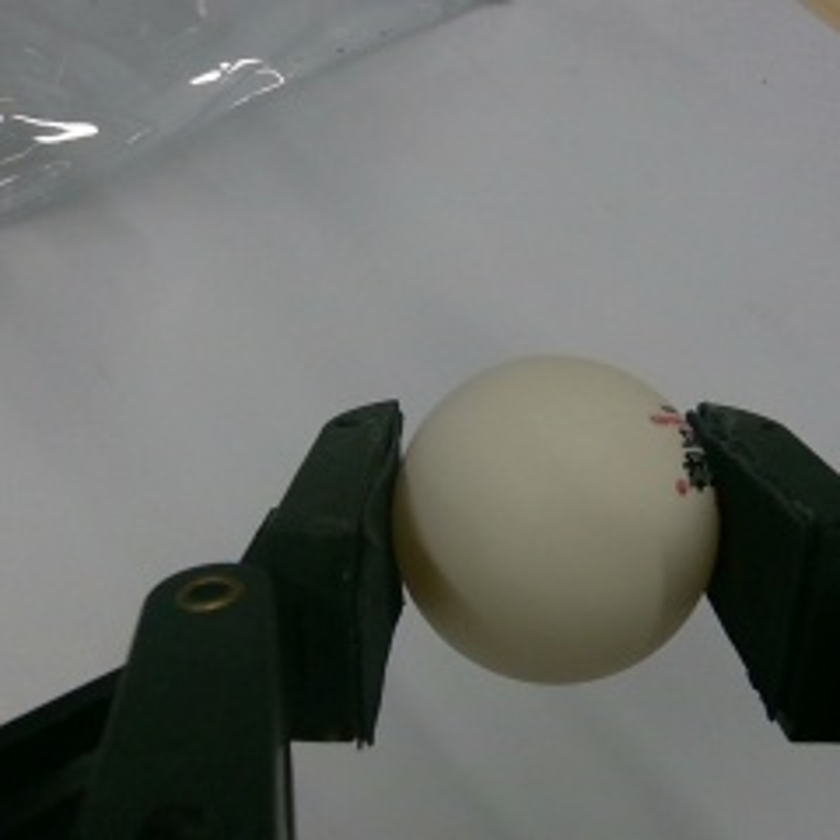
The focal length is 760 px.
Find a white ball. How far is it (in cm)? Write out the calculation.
Pixel: (554, 519)
Endpoints: (406, 583), (682, 465)
Size in pixels = √((682 - 406)² + (583 - 465)²) = 300 px
Physical size ≈ 3.4 cm
Distance from the camera = focal length · physical size / size in pixels = 760 · 3.4 / 300 = 8.6 cm
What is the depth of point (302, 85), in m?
0.253
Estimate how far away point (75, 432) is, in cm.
19.2
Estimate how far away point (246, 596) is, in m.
0.067
